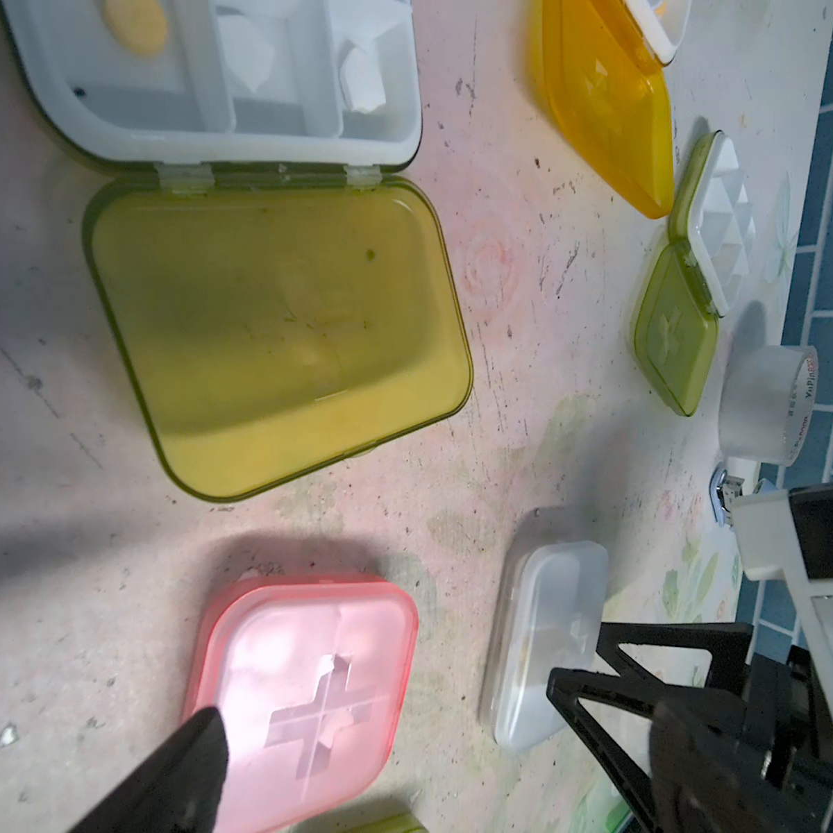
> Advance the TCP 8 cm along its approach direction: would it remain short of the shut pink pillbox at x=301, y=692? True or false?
false
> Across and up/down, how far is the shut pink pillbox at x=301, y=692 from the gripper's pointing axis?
4.1 cm left / 3.7 cm down
